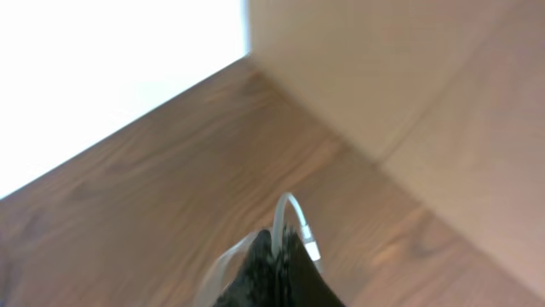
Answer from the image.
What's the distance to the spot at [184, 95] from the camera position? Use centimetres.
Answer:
roughly 61.9 cm
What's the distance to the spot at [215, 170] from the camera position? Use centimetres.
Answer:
roughly 53.1 cm
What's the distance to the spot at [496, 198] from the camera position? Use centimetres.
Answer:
roughly 39.9 cm
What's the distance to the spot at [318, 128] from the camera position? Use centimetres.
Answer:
roughly 58.4 cm
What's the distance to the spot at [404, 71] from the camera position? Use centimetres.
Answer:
roughly 39.3 cm
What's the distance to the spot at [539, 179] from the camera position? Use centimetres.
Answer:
roughly 33.8 cm
